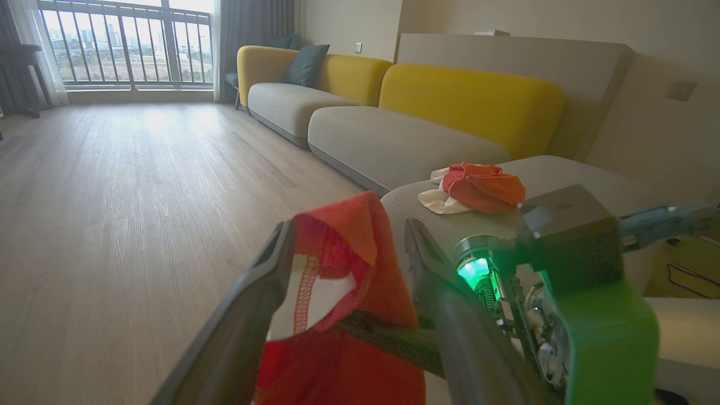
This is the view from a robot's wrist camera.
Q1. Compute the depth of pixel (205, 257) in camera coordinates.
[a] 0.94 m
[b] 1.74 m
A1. [a] 0.94 m

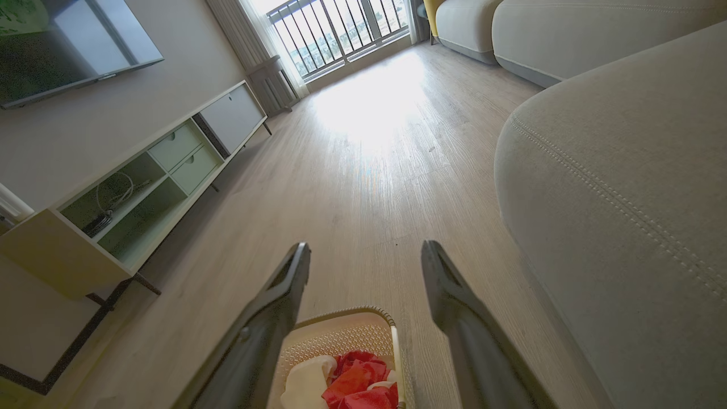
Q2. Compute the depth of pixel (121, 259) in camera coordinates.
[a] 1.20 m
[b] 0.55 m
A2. [a] 1.20 m

